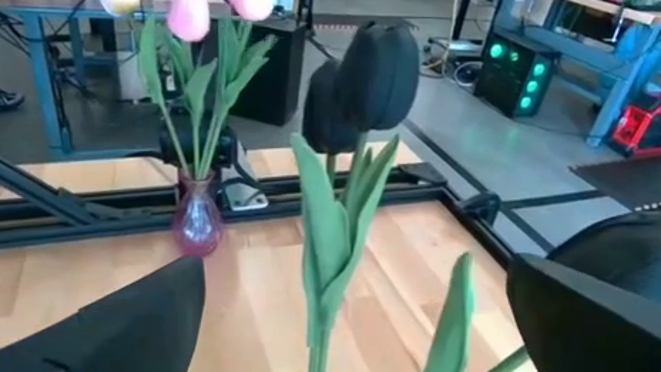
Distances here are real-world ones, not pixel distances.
(1) Distance between the spot at (89, 181) and the spot at (402, 365) please
Tell me briefly.
Solution: Roughly 50.5 cm.
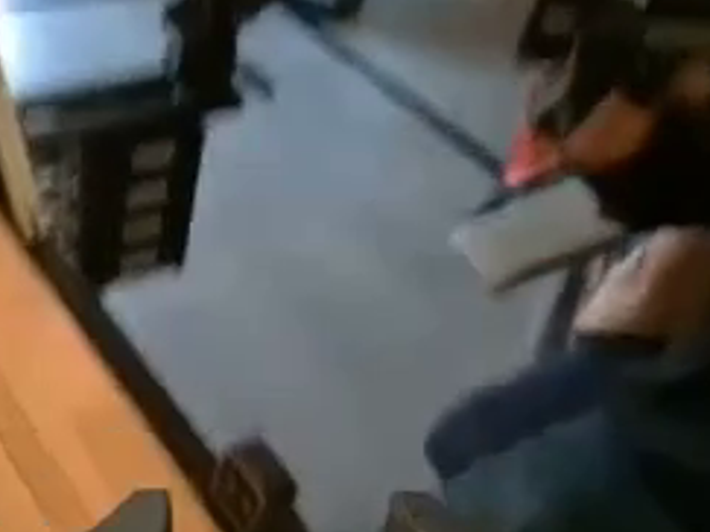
(2) Distance between the spot at (369, 51) and the spot at (416, 141) please
Tell me briefly.
Solution: Roughly 52.4 cm.
